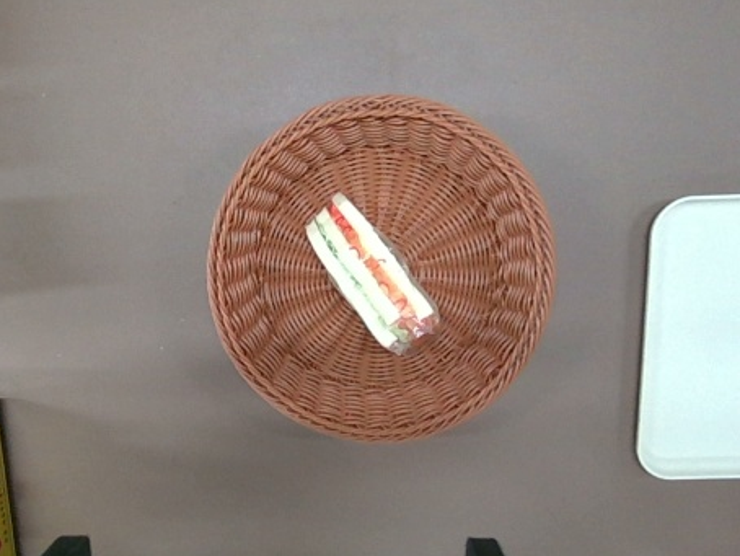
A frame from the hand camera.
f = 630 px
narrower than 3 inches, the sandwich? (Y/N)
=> Y
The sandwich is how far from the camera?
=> 19.4 inches
